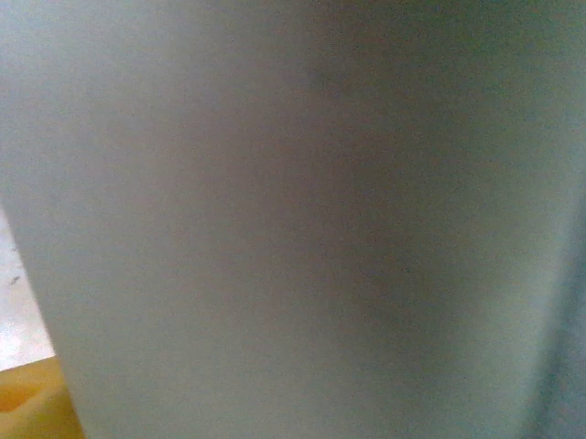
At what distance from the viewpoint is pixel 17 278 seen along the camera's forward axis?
9.9 centimetres

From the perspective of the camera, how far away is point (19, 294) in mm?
101

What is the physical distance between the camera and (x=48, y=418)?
0.062m

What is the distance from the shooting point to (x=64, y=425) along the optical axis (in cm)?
6.6

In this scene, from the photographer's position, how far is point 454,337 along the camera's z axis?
0.134 metres

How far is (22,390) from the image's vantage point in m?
0.071

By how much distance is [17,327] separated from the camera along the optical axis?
10.6 centimetres
